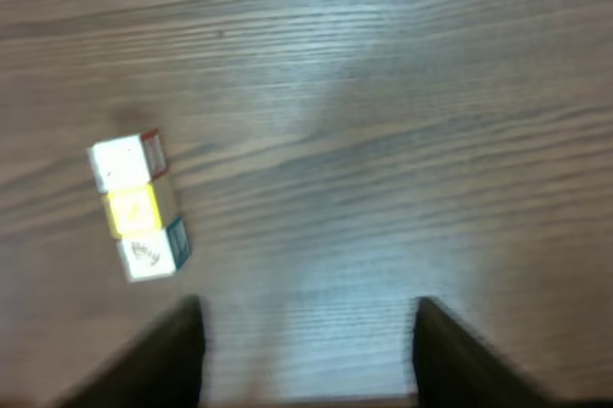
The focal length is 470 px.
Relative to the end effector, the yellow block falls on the left.
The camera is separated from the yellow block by 28.5 centimetres.
